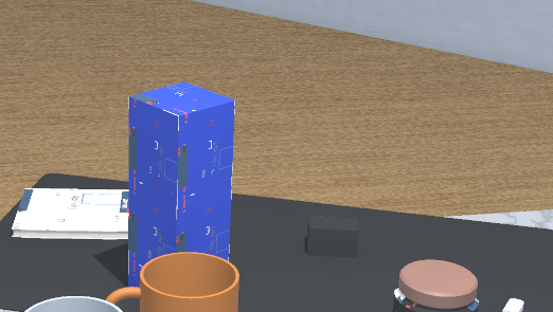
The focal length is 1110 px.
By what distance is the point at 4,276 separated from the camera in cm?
116.3

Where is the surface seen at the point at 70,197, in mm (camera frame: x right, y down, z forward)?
(-249, 50, 1337)

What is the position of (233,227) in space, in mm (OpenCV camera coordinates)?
(-50, 85, 1306)

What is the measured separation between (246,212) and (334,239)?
0.488 feet

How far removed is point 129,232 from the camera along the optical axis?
112.8 centimetres

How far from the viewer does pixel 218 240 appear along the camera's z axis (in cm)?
112.3

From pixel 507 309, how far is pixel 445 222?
23.5 centimetres

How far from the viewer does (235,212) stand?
1.348 m

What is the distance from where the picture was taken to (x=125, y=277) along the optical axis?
3.861ft

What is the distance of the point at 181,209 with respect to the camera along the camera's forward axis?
1.070m

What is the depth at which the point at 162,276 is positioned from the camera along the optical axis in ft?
3.479

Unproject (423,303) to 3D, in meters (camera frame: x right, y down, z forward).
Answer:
(0.124, 0.125, 0.956)

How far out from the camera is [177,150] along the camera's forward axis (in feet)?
3.423

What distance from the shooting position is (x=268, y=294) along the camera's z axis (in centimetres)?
116.0
